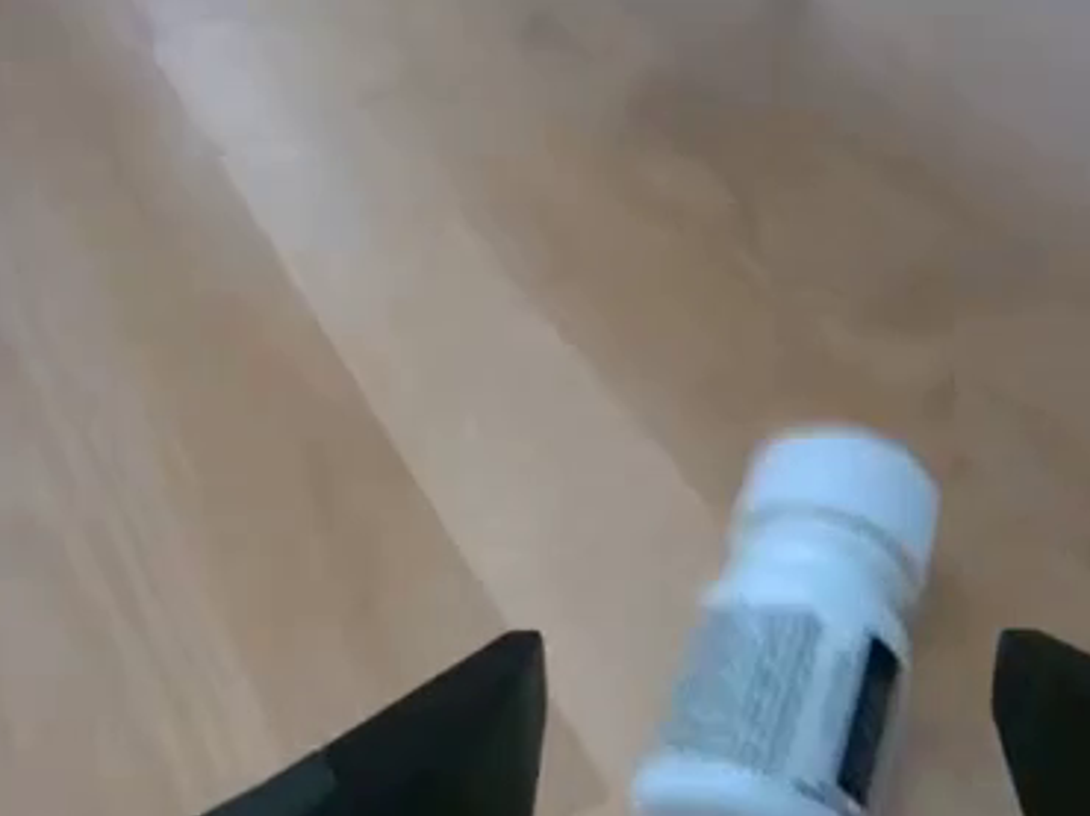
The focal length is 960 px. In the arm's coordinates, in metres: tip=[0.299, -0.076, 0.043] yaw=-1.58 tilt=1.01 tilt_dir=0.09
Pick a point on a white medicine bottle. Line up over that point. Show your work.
White medicine bottle: at (796, 699)
Going straight down, the gripper lands at: (784, 746)
Error right in the image ≈ 0.002 m
Error up in the image ≈ 0.007 m
Image right, in the arm's axes = (cos(yaw), sin(yaw)) = (cos(-1.58), sin(-1.58)) = (-0.009, -1.000)
Image up, in the arm's axes = (-sin(yaw), cos(yaw)) = (1.000, -0.009)
Move = error right * image right + error up * image up = 0.002 * (-0.009, -1.000) + 0.007 * (1.000, -0.009) = (0.007, -0.002) m
Target = tip + move = (0.299, -0.076) + (0.007, -0.002) = (0.306, -0.078) m
Distance to move = sqrt(0.007^2 + (-0.002)^2) = 0.007 m
Lined up already (within 0.02 m)? 0.007 < 0.02, so yes
